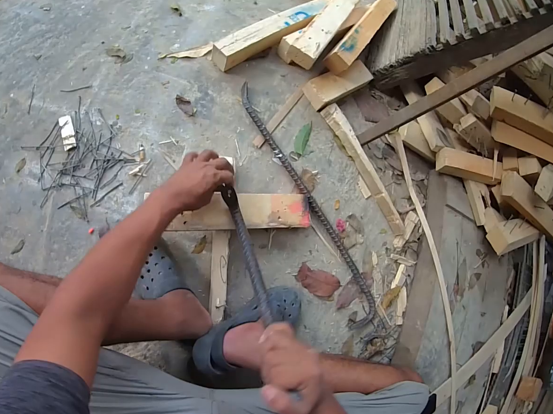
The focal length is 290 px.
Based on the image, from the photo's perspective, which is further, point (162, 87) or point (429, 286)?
point (429, 286)

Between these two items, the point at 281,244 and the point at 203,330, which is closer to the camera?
the point at 203,330

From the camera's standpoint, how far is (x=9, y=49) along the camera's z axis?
1.669 feet

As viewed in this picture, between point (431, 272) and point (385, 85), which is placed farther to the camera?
point (385, 85)

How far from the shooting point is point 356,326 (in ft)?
2.394

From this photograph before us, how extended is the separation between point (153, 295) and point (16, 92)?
0.696 m

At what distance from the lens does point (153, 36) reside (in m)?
0.672

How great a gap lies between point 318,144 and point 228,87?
0.288 meters

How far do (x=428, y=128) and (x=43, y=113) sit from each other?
109.1 cm

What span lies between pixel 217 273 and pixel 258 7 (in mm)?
836

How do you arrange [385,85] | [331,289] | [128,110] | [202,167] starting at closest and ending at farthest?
[202,167] → [128,110] → [331,289] → [385,85]

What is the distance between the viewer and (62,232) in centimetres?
53.7

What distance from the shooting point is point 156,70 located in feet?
2.171

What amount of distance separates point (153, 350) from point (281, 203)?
0.462 meters

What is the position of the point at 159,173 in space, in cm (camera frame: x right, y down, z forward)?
(-27.1, -8.1, 63.7)

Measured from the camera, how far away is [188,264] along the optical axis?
0.632 m

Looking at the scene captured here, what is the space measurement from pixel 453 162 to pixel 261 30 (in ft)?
2.162

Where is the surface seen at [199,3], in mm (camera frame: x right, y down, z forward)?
(-210, -660, 735)

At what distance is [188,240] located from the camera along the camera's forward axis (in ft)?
2.115

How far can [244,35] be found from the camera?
2.206 feet

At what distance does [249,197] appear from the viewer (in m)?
0.632

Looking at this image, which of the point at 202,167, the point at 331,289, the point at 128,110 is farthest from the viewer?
the point at 331,289

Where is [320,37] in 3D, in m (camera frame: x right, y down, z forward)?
(0.137, -0.452, 0.680)
